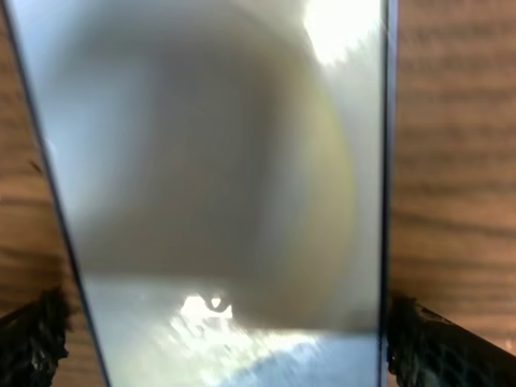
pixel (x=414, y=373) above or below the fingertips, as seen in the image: Below.
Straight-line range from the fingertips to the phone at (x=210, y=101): 5.7 cm.
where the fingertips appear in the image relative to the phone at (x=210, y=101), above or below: Below.
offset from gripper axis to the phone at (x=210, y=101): Left: 0.4 cm / up: 5.6 cm.
